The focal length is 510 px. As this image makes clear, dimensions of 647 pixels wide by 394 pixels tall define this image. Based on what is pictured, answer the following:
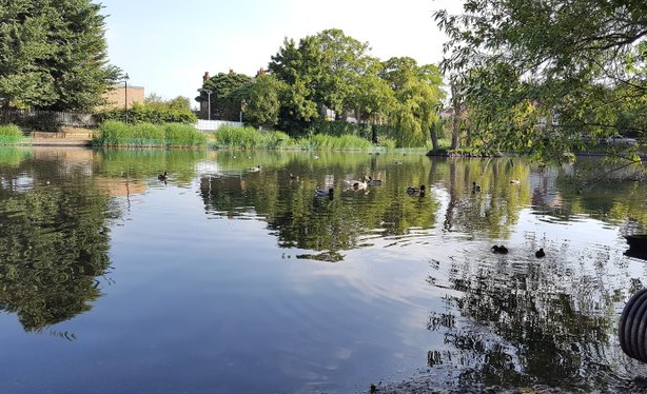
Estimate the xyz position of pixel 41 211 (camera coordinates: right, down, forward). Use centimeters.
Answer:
(-842, 42, 1525)

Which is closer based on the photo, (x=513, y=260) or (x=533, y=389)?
(x=533, y=389)

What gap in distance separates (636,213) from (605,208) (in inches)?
52.4

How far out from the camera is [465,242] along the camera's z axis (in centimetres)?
1273

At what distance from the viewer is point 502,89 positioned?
7.78 m

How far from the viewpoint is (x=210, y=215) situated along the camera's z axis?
52.2 ft

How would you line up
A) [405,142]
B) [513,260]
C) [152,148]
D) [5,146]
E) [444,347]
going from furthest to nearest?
[405,142] → [152,148] → [5,146] → [513,260] → [444,347]

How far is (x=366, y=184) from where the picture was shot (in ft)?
81.9

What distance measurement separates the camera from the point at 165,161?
3902cm

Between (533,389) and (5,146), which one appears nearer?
(533,389)

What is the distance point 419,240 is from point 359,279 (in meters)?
3.97

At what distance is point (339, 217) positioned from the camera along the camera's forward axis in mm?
15938

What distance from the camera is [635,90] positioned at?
8.47 metres

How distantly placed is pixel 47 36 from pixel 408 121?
144ft

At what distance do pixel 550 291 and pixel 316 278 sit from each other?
408cm

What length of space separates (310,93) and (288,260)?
67.8 m

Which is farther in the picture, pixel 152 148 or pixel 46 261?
pixel 152 148

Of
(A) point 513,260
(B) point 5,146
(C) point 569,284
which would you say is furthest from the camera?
(B) point 5,146

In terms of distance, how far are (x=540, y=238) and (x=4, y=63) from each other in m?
54.6

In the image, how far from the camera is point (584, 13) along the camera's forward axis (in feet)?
23.5

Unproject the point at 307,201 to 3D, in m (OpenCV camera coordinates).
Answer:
(-0.62, 0.18, 19.45)

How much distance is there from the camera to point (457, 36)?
902cm

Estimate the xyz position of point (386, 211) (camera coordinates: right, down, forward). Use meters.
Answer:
(2.16, 0.49, 17.65)
